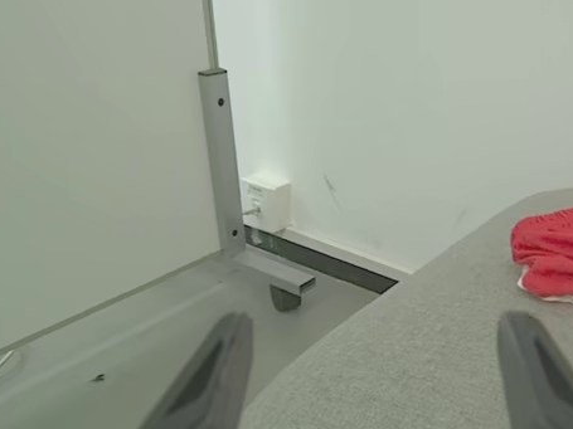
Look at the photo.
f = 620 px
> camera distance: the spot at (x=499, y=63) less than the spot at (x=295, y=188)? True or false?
true
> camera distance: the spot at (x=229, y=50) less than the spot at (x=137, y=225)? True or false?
false
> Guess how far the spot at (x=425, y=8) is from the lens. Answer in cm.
86.9 cm
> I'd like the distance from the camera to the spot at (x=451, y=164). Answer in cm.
89.4 cm
